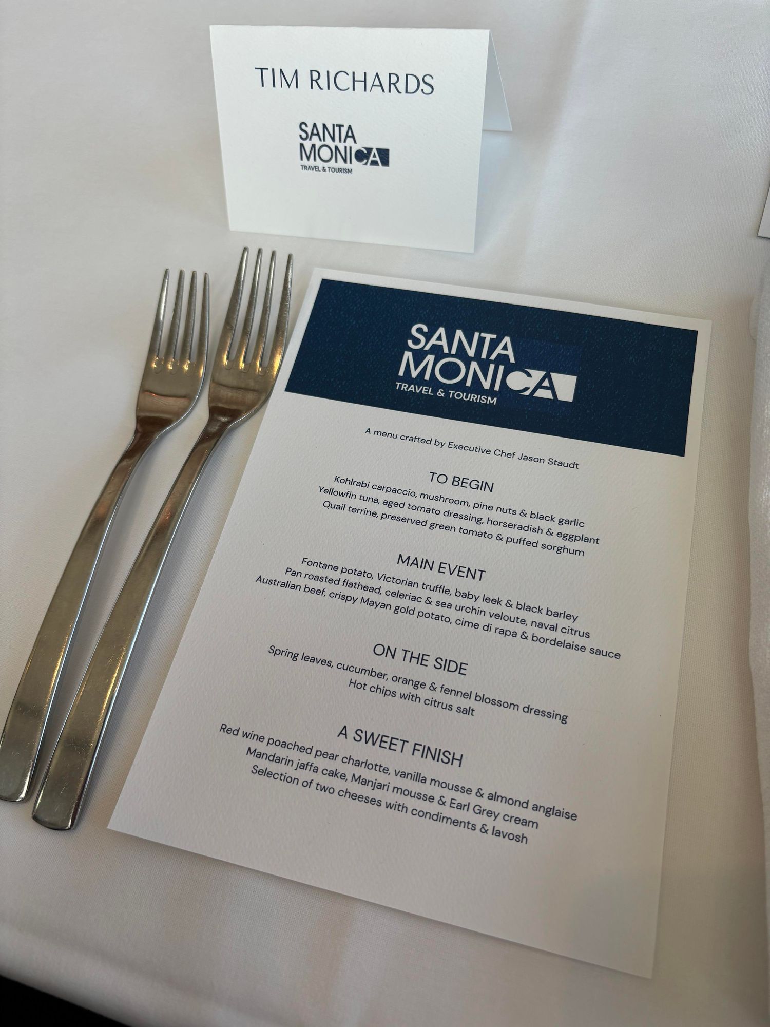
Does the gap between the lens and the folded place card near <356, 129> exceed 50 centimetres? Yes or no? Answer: no
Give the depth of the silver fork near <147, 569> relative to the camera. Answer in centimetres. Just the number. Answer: 27.5
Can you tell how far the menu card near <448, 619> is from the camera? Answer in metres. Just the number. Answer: 0.262
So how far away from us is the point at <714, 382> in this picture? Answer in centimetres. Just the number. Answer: 29.6
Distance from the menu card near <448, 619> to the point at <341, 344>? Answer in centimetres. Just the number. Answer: 11.1
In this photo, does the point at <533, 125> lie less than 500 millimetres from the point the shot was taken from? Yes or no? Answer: yes
